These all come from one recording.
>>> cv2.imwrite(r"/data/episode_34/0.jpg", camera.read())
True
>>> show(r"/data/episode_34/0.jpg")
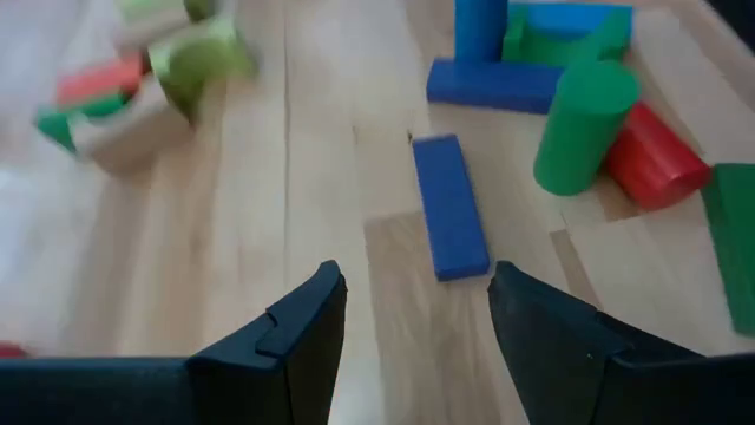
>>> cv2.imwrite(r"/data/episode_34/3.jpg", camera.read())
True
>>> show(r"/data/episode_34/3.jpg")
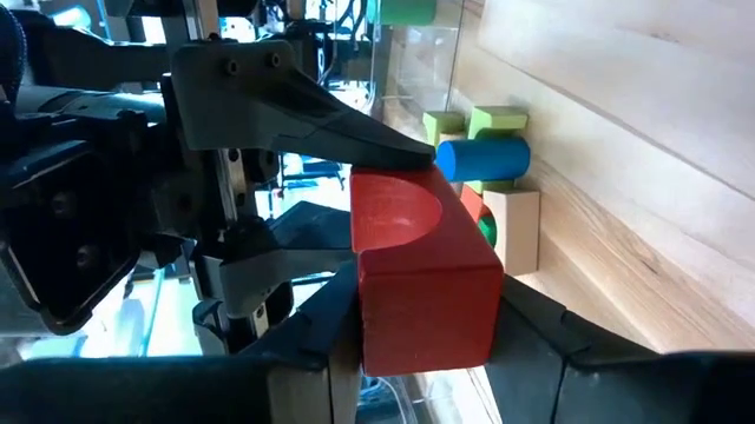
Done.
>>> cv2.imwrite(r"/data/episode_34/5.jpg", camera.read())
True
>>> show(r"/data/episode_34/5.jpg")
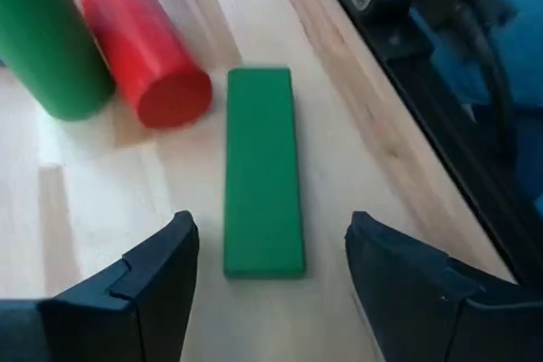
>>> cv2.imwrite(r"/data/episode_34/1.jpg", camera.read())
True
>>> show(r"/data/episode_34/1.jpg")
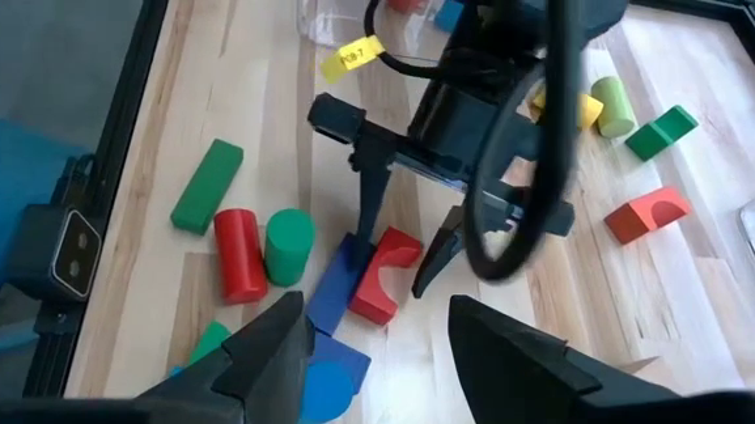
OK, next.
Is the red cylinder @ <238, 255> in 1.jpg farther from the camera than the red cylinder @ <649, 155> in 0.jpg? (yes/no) Yes
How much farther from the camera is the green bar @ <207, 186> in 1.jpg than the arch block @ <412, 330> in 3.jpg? 0.227 metres
